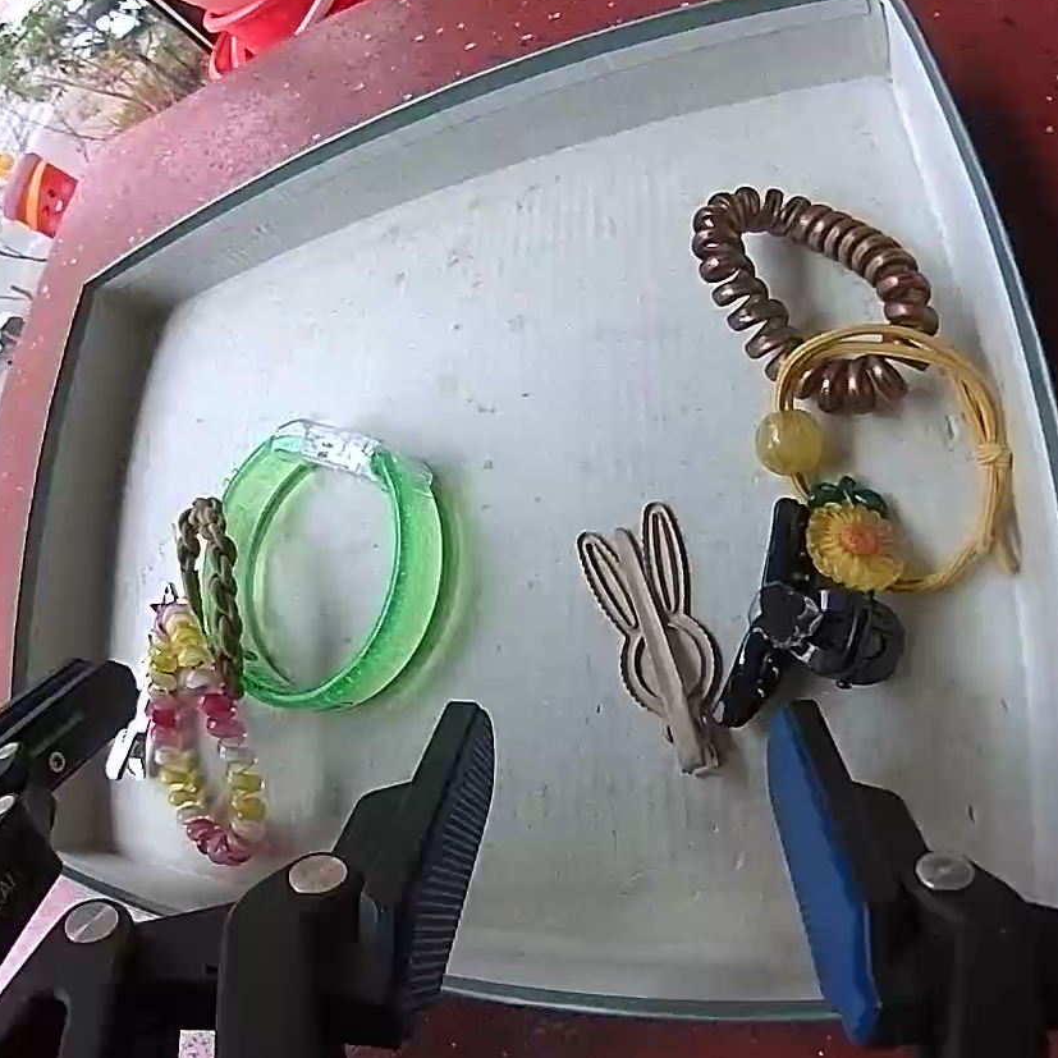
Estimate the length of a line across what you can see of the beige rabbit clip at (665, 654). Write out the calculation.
Real span ≈ 5.3 cm
Edges: (624, 528), (704, 770)
Apparent span = sqrt((704 - 624)^2 + (770 - 528)^2) = 255 px
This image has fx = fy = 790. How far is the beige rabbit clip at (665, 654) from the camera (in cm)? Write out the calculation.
Distance = focal length * real span / apparent span = 790 * 5.3 / 255 = 16.4 cm
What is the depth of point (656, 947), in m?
0.144
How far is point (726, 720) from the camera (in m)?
0.145
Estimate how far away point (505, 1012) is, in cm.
15.4
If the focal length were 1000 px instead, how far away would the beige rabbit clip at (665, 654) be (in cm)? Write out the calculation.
Distance = focal length * real span / apparent span = 1000 * 5.3 / 255 = 20.8 cm
